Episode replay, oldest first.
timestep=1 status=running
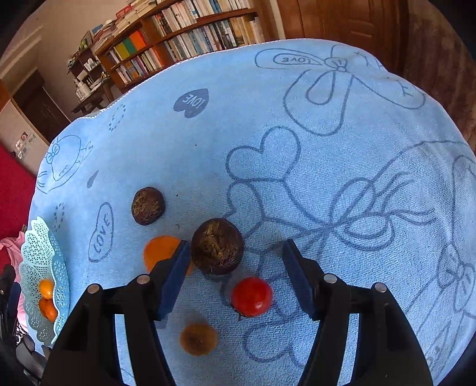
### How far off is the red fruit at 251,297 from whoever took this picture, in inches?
4.0 inches

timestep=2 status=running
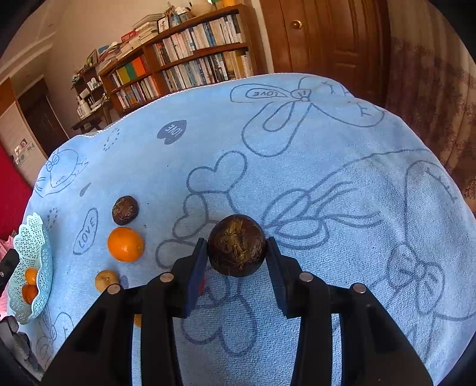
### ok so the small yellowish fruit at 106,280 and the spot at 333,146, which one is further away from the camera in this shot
the spot at 333,146

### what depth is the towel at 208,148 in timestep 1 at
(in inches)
7.7 inches

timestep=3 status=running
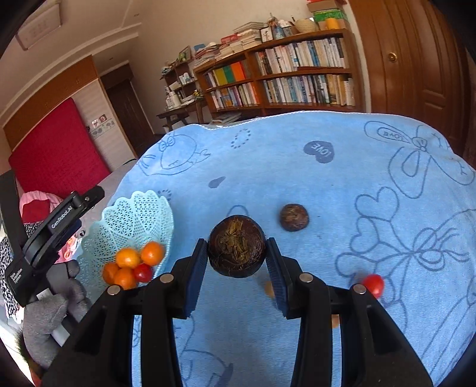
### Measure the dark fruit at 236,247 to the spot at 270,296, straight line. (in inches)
4.3 inches

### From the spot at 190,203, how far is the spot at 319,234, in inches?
9.1 inches

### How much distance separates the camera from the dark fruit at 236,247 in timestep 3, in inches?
4.2 inches

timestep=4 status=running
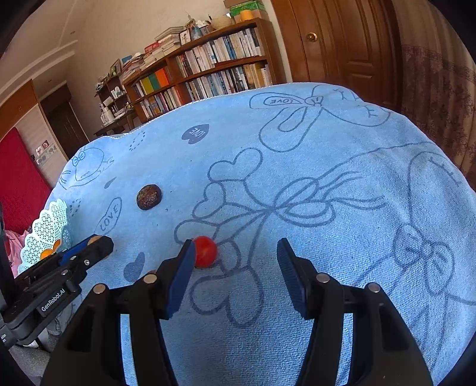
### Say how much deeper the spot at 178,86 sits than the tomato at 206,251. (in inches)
46.3 inches

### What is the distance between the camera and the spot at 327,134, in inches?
9.1 inches

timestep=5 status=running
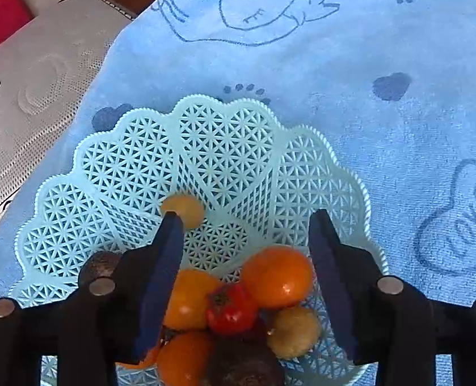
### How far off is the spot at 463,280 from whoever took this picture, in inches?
6.7 inches

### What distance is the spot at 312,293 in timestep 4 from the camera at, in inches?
2.7 inches

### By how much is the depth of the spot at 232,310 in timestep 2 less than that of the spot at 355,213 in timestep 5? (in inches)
1.9 inches

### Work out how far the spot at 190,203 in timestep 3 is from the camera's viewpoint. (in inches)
13.2 inches

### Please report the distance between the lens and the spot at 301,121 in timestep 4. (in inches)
10.7 inches

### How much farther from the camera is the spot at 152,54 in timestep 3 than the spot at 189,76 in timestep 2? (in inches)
52.4 inches

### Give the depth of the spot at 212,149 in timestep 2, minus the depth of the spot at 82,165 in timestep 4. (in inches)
-5.3 inches

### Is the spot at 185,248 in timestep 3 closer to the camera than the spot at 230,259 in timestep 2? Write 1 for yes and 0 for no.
0

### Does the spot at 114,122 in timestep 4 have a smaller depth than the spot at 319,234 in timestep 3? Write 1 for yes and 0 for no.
0

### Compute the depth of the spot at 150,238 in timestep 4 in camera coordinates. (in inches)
7.6 inches

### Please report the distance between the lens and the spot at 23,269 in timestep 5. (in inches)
7.7 inches

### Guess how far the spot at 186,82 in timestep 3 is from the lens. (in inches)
83.3 inches

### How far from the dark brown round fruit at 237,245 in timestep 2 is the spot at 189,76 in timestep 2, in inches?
56.9 inches

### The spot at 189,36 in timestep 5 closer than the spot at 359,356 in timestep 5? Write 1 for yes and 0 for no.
0

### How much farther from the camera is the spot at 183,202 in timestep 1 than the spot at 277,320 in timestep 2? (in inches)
2.5 inches

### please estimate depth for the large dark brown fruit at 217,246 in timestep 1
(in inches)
4.8 inches

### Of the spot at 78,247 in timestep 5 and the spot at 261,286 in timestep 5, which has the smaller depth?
the spot at 261,286 in timestep 5

